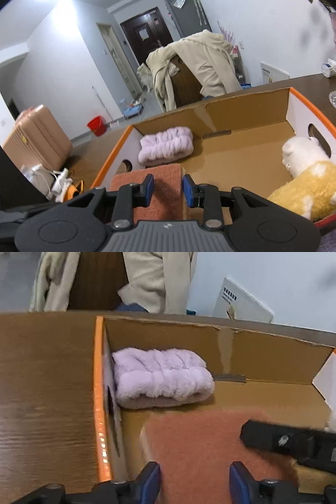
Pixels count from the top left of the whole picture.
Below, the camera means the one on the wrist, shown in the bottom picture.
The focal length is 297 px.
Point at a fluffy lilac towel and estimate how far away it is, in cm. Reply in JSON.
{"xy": [162, 377], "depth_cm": 27.4}
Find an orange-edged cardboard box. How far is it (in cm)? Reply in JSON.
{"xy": [100, 385], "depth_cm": 19.3}
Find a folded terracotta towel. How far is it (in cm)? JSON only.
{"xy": [198, 444], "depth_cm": 16.8}
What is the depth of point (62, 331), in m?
0.360
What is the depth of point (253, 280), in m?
1.229
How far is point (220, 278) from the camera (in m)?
1.461
